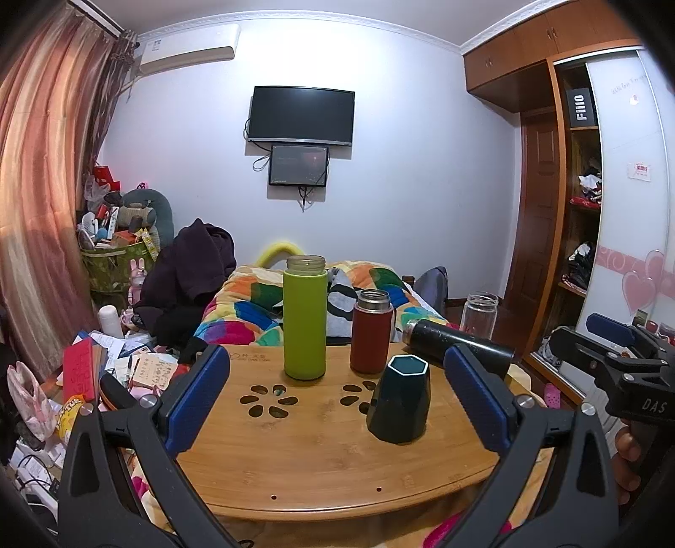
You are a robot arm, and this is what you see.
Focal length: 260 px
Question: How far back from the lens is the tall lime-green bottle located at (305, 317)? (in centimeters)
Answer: Its depth is about 35.2 cm.

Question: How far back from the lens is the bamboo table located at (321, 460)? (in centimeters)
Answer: Its depth is about 22.1 cm.

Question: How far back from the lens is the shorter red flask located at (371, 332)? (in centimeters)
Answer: Its depth is about 37.8 cm.

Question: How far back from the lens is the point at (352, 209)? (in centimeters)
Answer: Its depth is about 189.9 cm.

